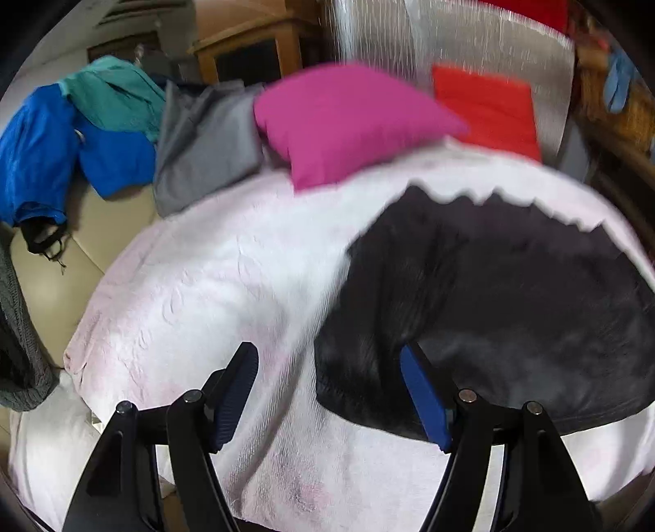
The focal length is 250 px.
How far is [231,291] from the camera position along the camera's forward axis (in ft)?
0.962

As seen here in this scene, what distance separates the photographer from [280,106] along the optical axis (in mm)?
428

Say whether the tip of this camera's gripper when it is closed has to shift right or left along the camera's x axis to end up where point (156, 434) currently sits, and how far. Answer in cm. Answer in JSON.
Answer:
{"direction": "left", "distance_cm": 5.6}

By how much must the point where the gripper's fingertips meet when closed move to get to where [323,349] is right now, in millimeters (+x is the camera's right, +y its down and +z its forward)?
(-2, 15, 49)

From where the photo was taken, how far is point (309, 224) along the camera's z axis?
14.08 inches

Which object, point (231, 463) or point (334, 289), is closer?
point (231, 463)

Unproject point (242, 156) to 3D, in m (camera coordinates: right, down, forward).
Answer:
(-0.175, -0.255, 0.453)

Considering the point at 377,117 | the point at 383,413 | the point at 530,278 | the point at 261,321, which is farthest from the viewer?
the point at 377,117

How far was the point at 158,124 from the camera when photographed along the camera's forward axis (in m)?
0.409

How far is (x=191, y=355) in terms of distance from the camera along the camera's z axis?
0.795 ft

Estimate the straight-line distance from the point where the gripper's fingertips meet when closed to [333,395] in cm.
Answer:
5.8

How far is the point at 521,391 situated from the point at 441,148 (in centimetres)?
55.7

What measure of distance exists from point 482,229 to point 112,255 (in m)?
0.609

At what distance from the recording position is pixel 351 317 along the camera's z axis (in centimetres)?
18.7

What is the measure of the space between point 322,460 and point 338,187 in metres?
0.401

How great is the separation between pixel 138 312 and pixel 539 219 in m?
0.631

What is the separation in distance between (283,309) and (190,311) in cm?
12.5

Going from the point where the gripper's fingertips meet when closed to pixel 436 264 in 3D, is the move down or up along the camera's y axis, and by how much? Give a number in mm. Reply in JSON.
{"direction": "up", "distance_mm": 50}

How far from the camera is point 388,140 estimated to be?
0.399 m

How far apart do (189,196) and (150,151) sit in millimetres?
164

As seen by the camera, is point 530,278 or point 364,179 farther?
point 364,179

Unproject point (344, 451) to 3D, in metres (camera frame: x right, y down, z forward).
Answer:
(0.015, 0.139, 0.171)

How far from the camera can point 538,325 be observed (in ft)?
0.476

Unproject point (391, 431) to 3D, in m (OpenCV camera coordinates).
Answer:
(0.047, 0.110, 0.155)

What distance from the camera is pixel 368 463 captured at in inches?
6.41

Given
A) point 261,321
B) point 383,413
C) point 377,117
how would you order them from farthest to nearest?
point 377,117 → point 261,321 → point 383,413

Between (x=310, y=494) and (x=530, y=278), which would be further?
(x=530, y=278)
